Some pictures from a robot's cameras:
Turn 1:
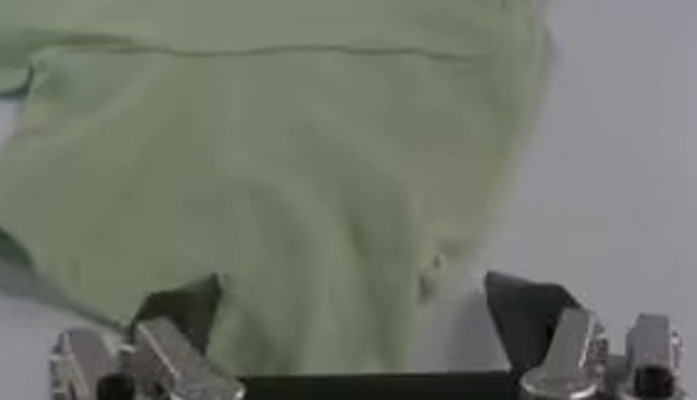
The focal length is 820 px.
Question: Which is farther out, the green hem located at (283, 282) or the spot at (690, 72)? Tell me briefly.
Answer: I think the spot at (690, 72).

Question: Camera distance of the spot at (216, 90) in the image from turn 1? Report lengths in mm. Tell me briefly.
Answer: Depth: 292 mm.

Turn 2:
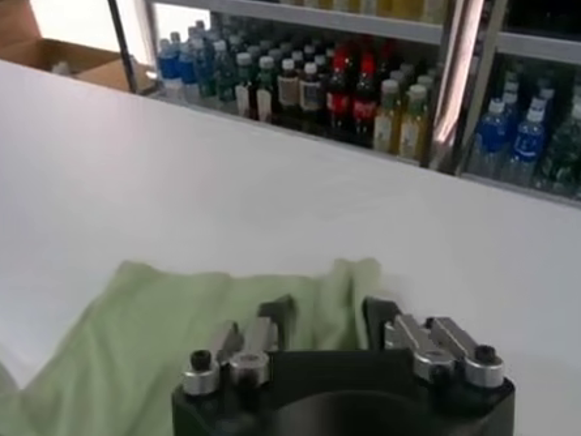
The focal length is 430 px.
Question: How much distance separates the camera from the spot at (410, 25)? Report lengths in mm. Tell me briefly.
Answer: Depth: 771 mm.

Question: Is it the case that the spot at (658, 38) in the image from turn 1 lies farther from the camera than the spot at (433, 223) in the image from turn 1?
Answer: Yes

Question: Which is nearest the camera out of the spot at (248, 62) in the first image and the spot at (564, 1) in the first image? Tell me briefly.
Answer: The spot at (248, 62) in the first image, I think.

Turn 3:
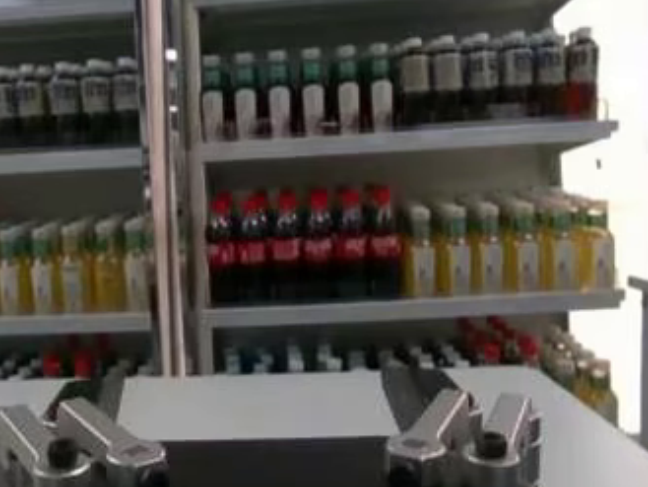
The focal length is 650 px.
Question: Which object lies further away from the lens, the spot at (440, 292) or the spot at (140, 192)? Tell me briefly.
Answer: It's the spot at (140, 192).

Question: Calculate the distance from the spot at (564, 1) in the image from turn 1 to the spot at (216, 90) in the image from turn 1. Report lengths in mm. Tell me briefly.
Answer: I get 171 mm.

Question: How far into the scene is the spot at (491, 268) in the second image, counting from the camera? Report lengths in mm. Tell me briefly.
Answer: 266 mm from the camera.

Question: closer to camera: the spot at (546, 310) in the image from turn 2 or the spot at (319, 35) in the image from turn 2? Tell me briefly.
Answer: The spot at (546, 310) in the image from turn 2 sits closer.

